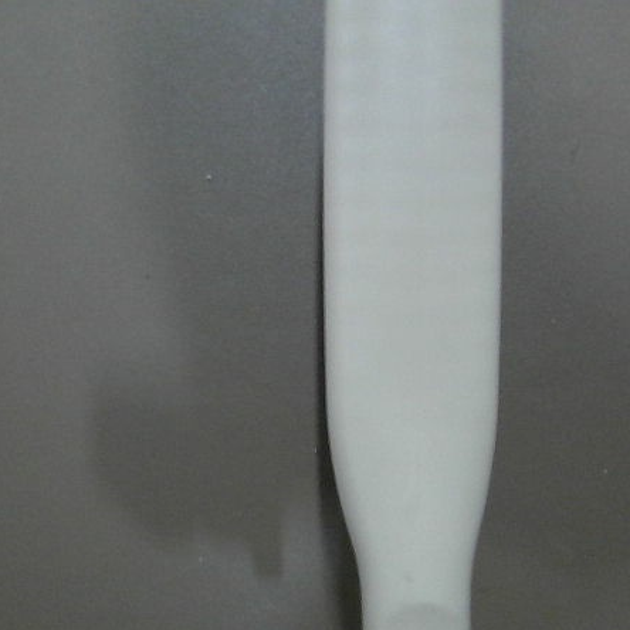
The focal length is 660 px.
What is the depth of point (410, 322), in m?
0.15
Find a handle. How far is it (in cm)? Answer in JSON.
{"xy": [413, 284], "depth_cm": 15.4}
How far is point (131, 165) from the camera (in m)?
0.20
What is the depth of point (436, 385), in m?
0.15
